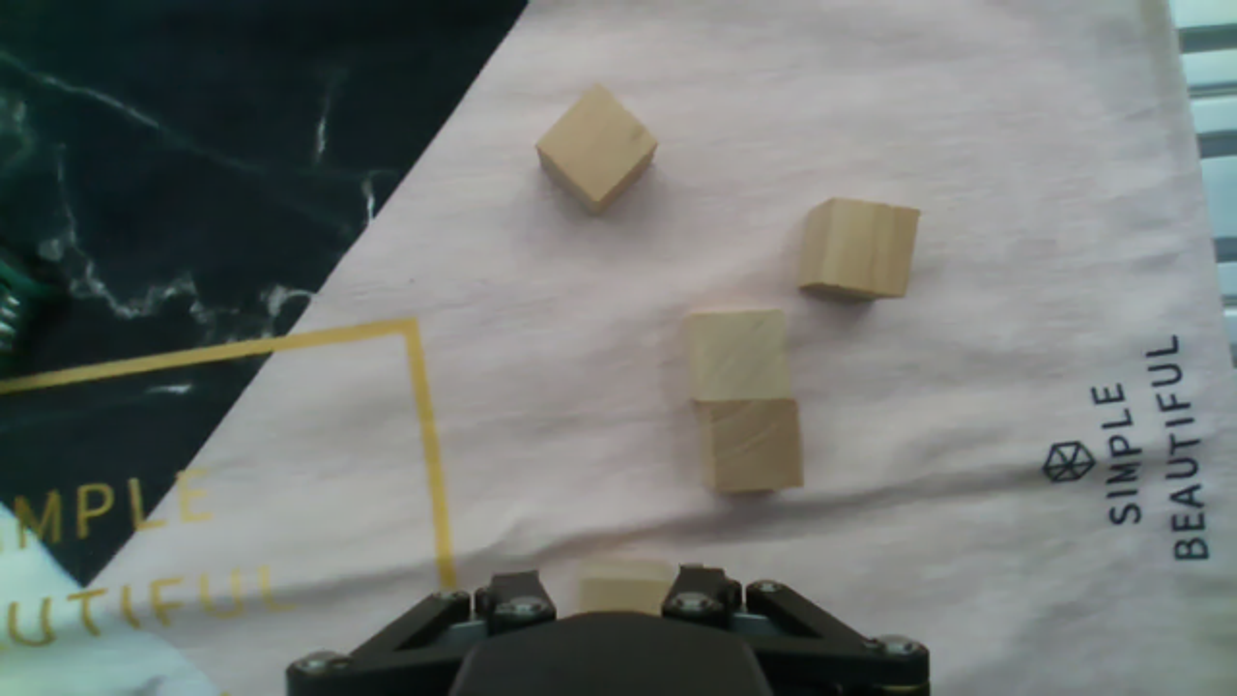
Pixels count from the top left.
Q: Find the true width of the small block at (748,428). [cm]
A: Something like 3.2 cm.
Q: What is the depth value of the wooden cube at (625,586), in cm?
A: The camera is 29.5 cm from the wooden cube at (625,586).
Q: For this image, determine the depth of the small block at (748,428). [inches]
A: Roughly 11.5 in.
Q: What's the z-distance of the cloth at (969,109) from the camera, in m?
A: Estimated at 0.323 m.
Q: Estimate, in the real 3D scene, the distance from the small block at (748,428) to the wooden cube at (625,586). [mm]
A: Somewhere around 68 mm.
